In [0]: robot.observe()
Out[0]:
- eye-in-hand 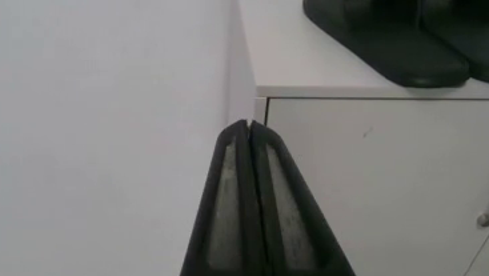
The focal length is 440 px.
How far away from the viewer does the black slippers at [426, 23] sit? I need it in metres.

0.447

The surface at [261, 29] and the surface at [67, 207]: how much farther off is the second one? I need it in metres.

0.359

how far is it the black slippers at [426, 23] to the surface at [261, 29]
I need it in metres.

0.162

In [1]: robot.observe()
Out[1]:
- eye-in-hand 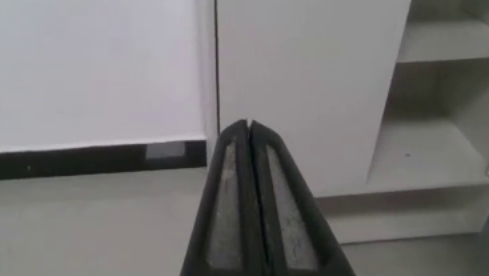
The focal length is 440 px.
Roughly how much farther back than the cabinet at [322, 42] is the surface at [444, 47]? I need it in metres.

0.153

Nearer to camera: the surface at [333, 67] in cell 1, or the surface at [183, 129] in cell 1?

surface at [333, 67] in cell 1

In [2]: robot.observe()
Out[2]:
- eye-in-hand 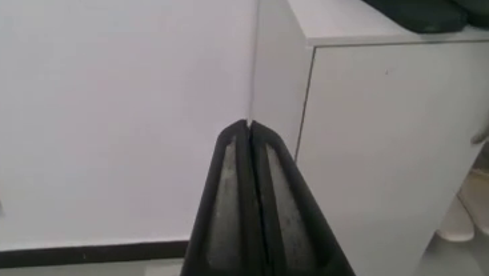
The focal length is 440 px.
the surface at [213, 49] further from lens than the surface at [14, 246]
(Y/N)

N.

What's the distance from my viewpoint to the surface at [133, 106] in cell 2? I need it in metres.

0.847

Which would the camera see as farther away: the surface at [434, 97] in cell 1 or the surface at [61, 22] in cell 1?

surface at [434, 97] in cell 1

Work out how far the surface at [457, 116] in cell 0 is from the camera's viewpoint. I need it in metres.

0.391

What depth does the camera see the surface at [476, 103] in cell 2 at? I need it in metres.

0.568

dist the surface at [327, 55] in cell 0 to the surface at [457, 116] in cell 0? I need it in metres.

0.125

